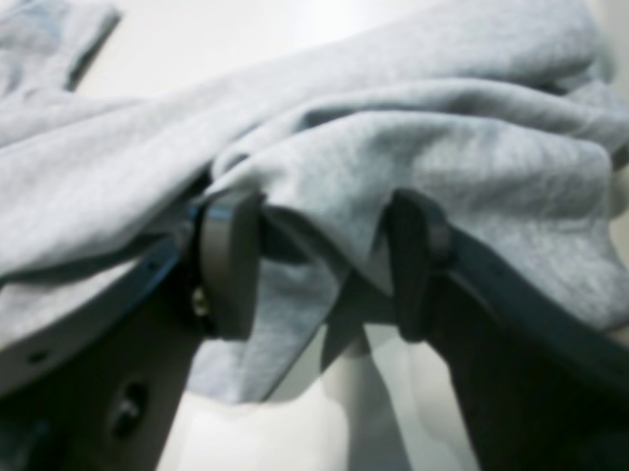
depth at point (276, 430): 14.0 centimetres
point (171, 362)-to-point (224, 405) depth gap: 6.9 centimetres
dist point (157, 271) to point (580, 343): 7.9 centimetres
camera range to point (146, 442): 7.1 centimetres
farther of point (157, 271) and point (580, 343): point (157, 271)
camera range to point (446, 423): 12.7 centimetres
